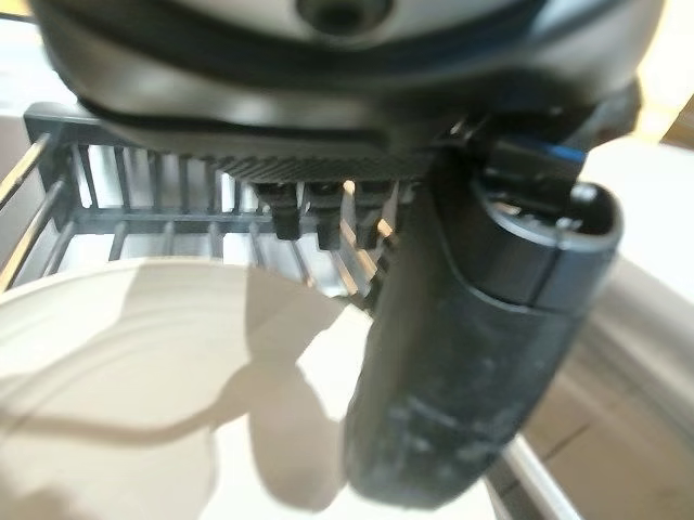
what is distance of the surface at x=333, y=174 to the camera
6.9 cm.
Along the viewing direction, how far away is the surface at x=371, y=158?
6.1 cm.
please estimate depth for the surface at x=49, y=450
12.9 cm.
